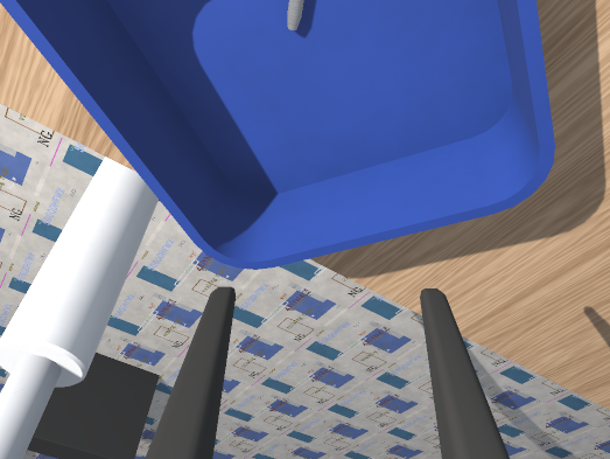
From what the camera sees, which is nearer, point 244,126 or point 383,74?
point 383,74

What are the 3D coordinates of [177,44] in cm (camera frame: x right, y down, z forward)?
(-7.3, -10.6, 30.5)

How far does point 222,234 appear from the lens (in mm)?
341

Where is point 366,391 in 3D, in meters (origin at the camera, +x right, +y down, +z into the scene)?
(0.289, 0.758, 2.455)

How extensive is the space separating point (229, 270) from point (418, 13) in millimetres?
1687

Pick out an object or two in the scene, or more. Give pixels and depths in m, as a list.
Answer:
- bin [310, 106]: 0.326 m

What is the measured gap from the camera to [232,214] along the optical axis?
35.7cm

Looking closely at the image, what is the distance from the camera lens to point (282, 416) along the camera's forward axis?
2.683 meters

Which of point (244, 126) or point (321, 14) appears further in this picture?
point (244, 126)

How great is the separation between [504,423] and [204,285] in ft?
5.458

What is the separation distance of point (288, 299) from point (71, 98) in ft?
5.604

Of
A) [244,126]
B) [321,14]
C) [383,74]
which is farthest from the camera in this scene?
[244,126]

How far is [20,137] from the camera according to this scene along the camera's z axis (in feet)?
5.117

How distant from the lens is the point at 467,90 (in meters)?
0.310

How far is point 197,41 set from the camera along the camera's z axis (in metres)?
0.302

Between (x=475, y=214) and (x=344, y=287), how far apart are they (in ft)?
5.446

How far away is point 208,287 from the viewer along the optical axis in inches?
78.47

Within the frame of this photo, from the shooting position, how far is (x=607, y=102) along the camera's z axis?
1.024 ft
